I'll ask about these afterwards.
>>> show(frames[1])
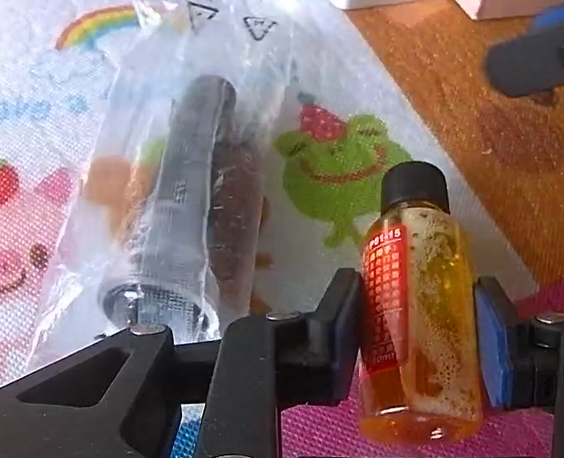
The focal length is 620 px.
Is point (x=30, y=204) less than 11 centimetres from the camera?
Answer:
no
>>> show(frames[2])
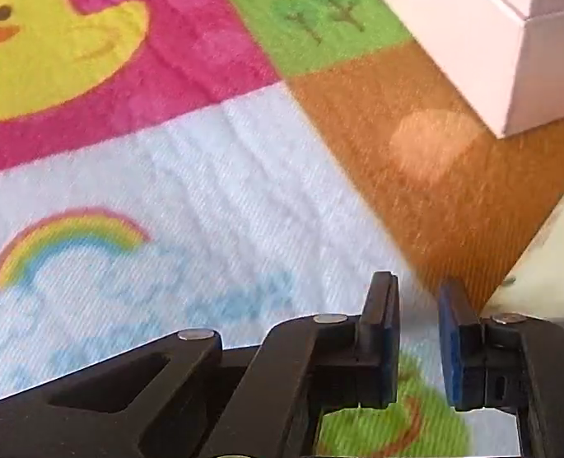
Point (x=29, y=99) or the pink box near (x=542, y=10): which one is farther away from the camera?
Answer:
point (x=29, y=99)
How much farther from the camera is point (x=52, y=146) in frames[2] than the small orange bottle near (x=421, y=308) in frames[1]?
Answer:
9.5 centimetres
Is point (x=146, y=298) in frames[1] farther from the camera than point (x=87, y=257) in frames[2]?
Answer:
no
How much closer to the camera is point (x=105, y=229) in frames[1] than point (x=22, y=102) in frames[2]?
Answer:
5.9 centimetres
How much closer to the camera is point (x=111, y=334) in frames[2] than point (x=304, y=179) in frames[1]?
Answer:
2.9 centimetres
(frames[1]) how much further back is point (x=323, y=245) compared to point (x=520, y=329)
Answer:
around 8.4 centimetres
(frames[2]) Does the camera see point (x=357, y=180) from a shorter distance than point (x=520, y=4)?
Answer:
no
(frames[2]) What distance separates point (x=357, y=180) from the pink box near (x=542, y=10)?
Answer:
around 8.2 centimetres
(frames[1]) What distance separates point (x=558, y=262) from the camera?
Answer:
around 18.8 centimetres
